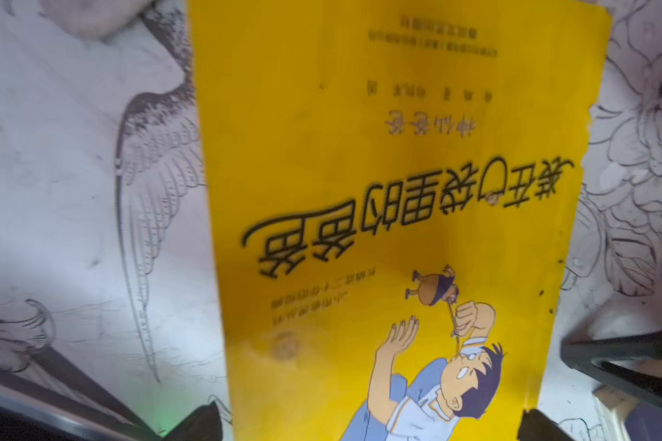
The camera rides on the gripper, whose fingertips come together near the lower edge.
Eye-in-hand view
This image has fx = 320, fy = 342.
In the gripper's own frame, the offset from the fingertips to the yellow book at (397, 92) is 0.010 m to the right, 0.082 m up and 0.058 m forward.
